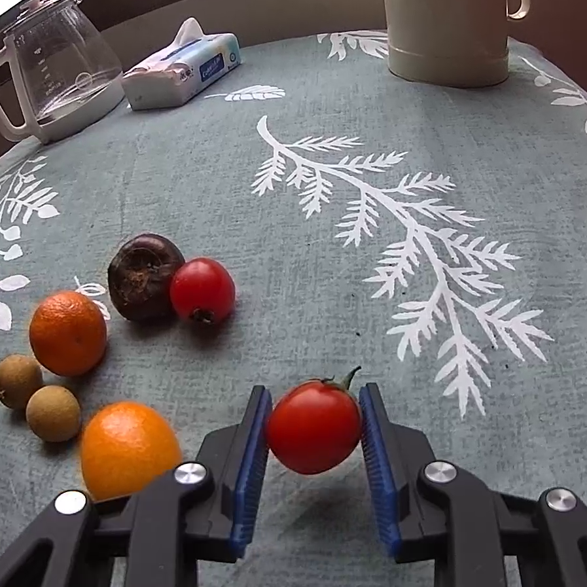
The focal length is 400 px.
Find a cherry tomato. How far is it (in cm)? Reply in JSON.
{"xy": [200, 288], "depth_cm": 16.5}
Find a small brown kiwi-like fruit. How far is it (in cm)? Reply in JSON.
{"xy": [55, 415], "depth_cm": 13.8}
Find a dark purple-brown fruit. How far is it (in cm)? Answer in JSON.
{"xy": [142, 267], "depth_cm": 17.9}
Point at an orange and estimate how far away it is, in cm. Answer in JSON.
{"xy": [127, 445], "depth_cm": 11.1}
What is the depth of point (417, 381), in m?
0.142
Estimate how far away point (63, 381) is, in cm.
16.8
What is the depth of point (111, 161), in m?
0.318
